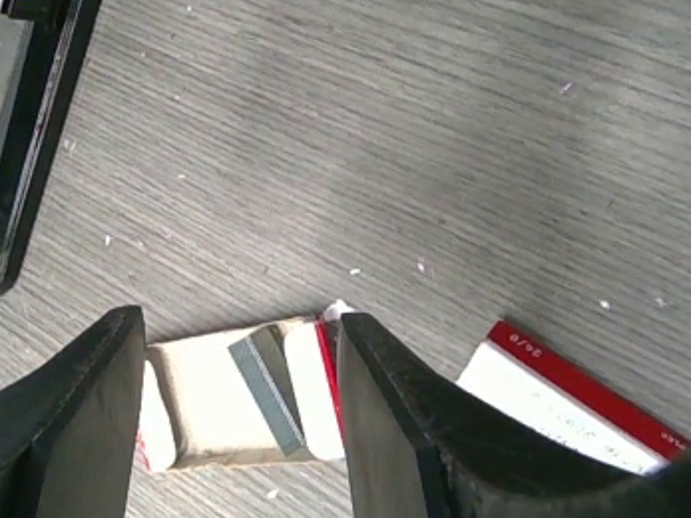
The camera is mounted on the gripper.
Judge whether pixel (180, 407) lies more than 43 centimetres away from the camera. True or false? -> false
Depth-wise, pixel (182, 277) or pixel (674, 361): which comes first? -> pixel (674, 361)
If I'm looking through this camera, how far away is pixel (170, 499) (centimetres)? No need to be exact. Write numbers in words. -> twenty-six centimetres
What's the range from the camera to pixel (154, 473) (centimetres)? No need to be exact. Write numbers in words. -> twenty-six centimetres
